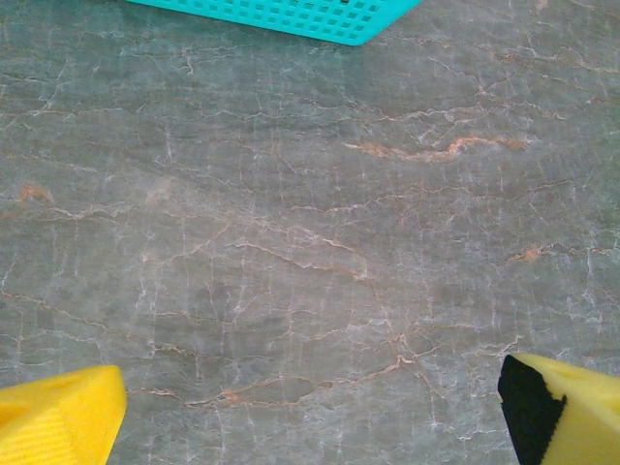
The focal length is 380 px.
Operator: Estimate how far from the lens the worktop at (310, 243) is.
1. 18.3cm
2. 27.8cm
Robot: 2
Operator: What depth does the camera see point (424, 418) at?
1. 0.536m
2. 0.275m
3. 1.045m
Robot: 2
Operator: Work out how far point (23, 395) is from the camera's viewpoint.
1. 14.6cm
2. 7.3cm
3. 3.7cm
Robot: 2
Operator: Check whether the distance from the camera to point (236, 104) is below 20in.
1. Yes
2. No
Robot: 1
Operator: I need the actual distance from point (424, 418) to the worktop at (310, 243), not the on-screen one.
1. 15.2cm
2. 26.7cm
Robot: 1
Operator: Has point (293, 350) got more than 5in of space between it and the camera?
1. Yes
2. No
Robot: 1
